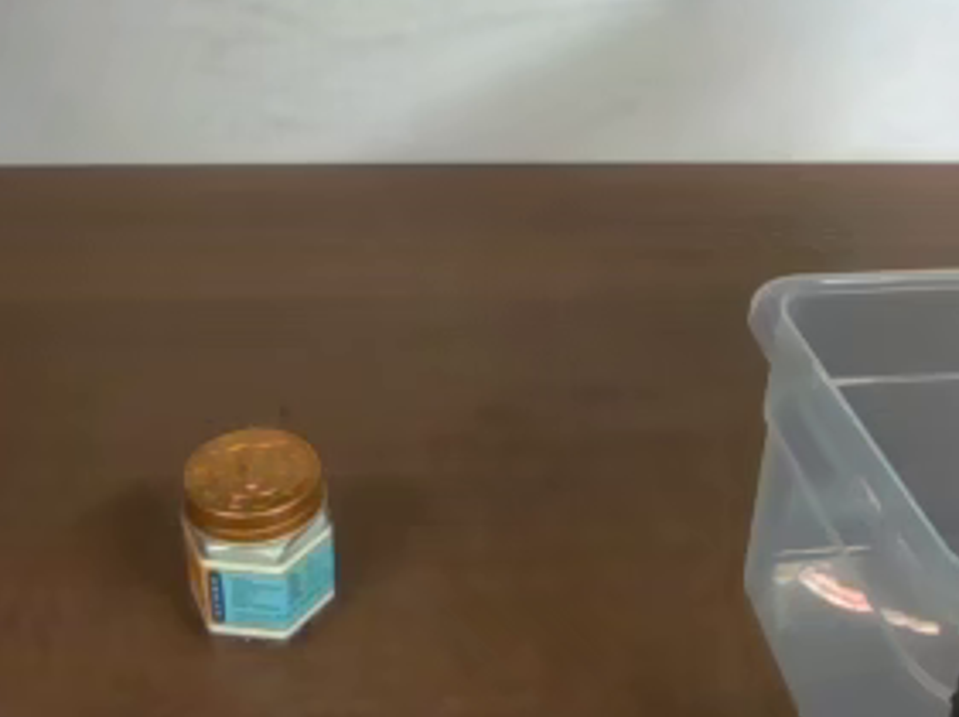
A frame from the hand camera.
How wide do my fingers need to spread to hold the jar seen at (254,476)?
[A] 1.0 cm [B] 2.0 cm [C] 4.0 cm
[C] 4.0 cm
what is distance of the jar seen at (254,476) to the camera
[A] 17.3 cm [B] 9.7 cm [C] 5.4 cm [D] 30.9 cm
[D] 30.9 cm
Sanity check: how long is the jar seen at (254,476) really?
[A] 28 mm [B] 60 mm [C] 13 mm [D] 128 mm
[B] 60 mm
